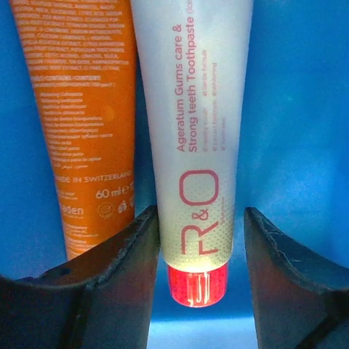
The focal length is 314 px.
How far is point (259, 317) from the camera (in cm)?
11.1
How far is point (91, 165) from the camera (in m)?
0.12
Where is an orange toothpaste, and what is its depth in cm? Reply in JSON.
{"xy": [85, 109], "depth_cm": 11.3}
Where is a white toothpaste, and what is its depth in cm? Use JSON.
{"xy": [194, 109], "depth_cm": 10.8}
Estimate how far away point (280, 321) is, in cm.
8.0
